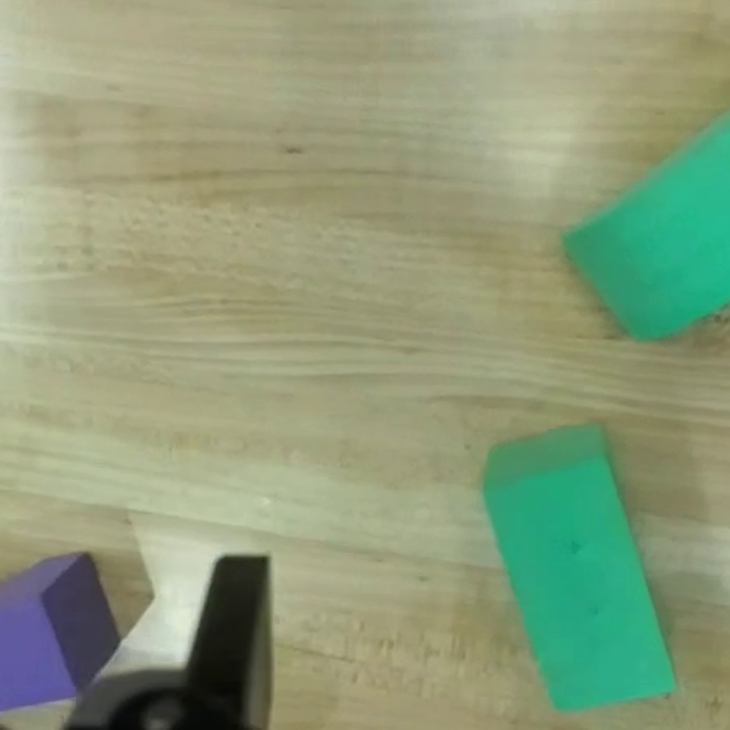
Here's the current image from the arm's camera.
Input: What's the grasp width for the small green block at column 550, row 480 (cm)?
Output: 3.7 cm
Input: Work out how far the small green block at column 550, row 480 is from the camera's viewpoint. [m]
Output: 0.317 m
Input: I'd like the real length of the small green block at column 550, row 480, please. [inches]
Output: 3.2 in
